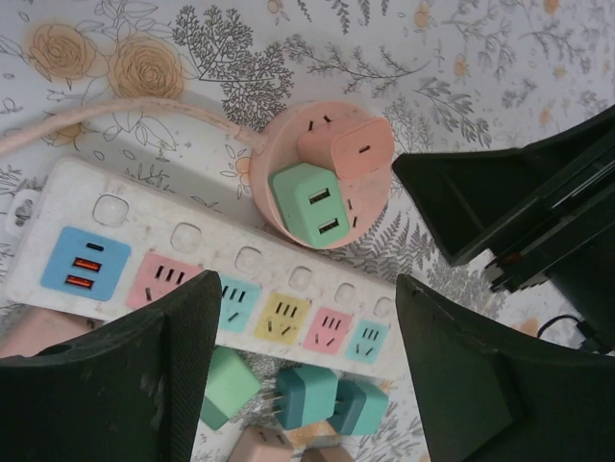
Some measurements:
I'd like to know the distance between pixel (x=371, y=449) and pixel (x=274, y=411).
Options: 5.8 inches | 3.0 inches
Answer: 5.8 inches
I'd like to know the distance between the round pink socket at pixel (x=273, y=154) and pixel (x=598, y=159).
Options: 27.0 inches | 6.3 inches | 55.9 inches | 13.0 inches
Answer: 6.3 inches
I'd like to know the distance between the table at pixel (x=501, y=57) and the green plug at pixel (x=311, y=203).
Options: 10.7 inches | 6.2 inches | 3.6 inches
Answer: 10.7 inches
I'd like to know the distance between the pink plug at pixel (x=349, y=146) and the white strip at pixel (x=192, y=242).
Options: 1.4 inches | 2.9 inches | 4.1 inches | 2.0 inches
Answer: 4.1 inches
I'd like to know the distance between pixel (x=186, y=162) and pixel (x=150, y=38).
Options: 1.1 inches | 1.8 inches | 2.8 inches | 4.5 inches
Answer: 2.8 inches
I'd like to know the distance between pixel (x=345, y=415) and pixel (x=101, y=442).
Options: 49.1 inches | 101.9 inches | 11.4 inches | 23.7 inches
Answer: 11.4 inches
